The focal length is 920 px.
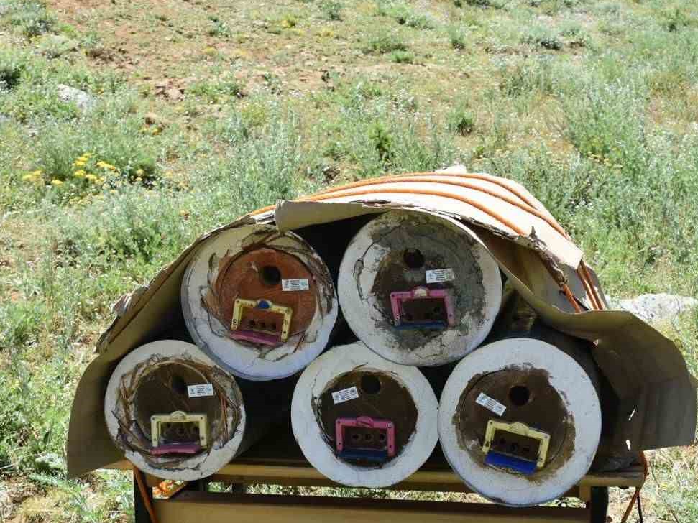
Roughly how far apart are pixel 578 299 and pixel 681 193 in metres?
4.44

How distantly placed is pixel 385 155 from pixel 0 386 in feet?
13.0

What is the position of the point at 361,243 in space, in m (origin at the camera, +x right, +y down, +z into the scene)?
(0.04, -0.05, 2.57)

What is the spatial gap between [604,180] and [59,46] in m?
6.39

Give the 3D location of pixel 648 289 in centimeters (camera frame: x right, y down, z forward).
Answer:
(187, 17, 567)

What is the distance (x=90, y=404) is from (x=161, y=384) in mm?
233

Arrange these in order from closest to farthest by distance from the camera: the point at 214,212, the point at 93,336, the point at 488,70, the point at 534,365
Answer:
the point at 534,365, the point at 93,336, the point at 214,212, the point at 488,70

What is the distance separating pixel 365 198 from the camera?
8.24ft

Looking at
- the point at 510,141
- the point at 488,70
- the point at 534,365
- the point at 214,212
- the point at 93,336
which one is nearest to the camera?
the point at 534,365

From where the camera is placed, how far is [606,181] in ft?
22.6

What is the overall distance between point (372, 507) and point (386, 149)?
5261 mm

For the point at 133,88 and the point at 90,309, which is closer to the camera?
the point at 90,309

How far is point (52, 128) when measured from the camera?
26.1 feet

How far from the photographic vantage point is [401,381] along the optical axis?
8.44 feet

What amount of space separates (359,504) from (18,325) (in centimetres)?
306

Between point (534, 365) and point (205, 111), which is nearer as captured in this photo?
point (534, 365)

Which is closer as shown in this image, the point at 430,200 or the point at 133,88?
the point at 430,200

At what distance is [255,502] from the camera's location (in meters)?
2.87

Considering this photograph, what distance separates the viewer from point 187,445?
2.67 meters

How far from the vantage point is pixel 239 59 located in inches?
432

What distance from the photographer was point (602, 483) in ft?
8.44

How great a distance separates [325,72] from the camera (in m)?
10.6

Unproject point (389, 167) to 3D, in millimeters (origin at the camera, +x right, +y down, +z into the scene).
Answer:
(335, -759, 7492)
